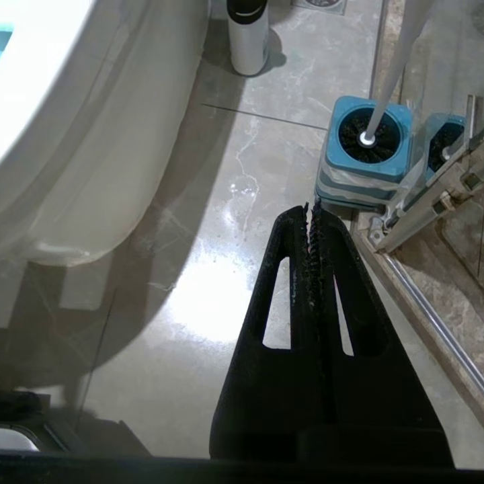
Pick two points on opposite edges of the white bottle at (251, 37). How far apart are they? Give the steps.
Physical size ≈ 6.0 cm
Edges: (229, 37), (267, 37)
Size in the image = 267 - 229 = 38 px
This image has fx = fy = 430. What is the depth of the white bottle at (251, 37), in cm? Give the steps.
Distance from the camera = focal length × physical size / size in the image = 430 × 6.0 / 38 = 67.9 cm
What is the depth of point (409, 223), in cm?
50.0
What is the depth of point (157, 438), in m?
0.61
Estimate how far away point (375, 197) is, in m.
0.59
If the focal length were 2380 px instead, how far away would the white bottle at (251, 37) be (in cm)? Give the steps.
Distance from the camera = focal length × physical size / size in the image = 2380 × 6.0 / 38 = 375.8 cm
